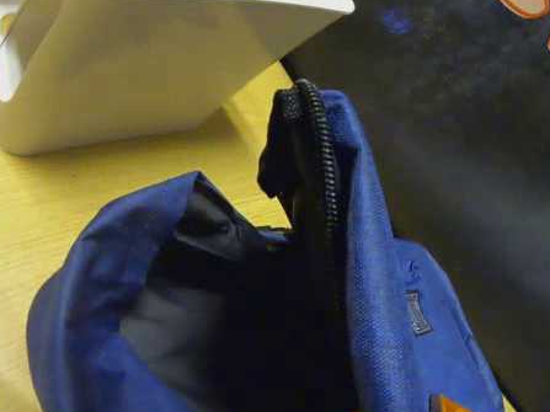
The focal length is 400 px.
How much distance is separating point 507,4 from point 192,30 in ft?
1.39

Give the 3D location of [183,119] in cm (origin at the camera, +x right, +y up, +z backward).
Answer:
(-8.5, 8.4, -34.1)

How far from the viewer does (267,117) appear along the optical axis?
499mm

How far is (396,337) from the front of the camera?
3.37 inches

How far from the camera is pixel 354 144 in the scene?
11.0 centimetres

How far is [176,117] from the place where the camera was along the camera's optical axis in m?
0.33

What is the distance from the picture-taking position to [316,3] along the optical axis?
0.24 meters

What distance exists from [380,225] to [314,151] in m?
0.03

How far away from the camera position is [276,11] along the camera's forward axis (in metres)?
0.22

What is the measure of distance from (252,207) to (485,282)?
0.36 metres

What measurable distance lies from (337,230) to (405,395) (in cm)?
5.2

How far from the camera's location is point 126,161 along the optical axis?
11.73 inches

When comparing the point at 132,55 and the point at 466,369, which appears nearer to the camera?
the point at 132,55

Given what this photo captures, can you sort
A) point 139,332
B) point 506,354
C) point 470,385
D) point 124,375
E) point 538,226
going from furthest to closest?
point 506,354
point 538,226
point 470,385
point 139,332
point 124,375

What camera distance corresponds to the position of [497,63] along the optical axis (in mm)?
423

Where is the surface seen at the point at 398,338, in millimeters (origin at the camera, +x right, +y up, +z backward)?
(28, -36, -86)

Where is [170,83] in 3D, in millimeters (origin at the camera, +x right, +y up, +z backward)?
(-78, 93, -257)

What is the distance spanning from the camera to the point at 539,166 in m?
0.42

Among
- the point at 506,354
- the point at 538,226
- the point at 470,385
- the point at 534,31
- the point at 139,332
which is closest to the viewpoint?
the point at 139,332

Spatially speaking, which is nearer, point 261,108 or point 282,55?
point 282,55

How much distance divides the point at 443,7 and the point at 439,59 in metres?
0.09

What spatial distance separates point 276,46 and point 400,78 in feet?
0.96

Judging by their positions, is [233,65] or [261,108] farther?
[261,108]
